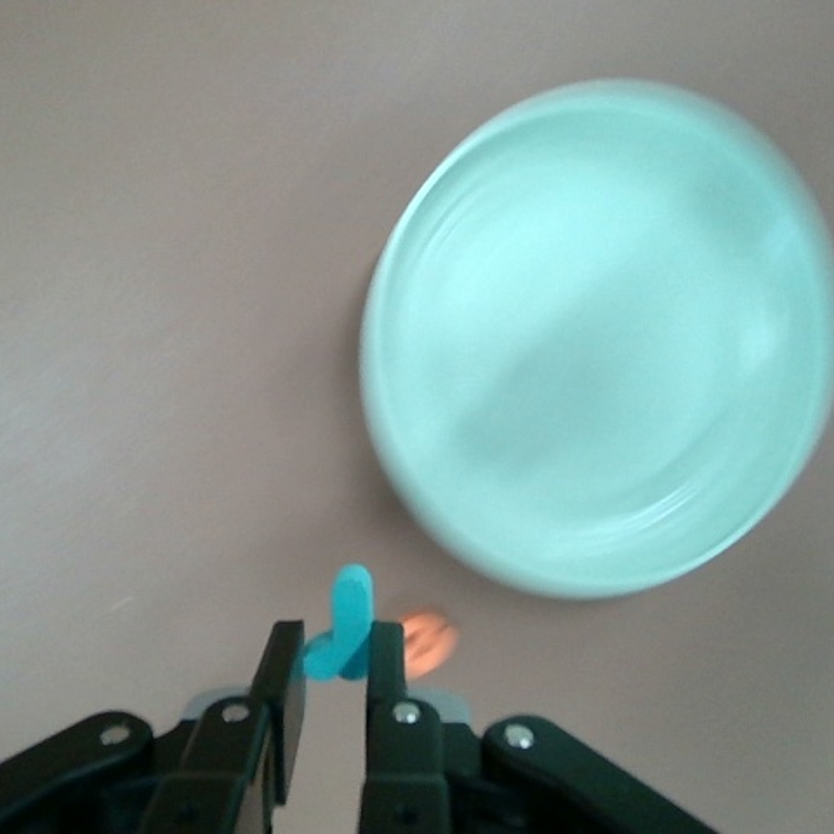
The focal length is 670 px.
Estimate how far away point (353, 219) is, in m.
0.273
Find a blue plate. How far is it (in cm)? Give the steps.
Location: (602, 330)
Opposite edges: (435, 173), (771, 508)
Apparent size = sqrt((771 - 435)**2 + (508 - 173)**2) = 474 px
True size ~ 19.7 cm
Depth = focal length * true size / apparent size = 670 * 19.7 / 474 = 27.8 cm
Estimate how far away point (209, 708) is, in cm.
11.9
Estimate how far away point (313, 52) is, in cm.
26.5
